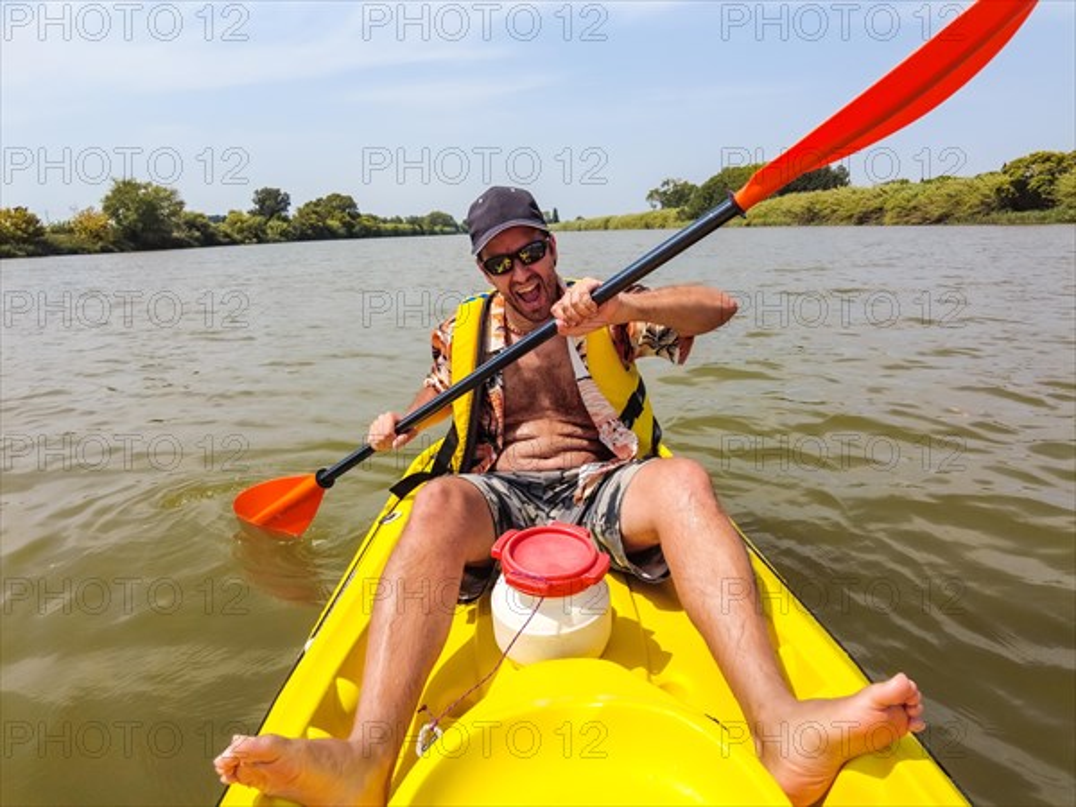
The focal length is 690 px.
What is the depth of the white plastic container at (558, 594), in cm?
166.5
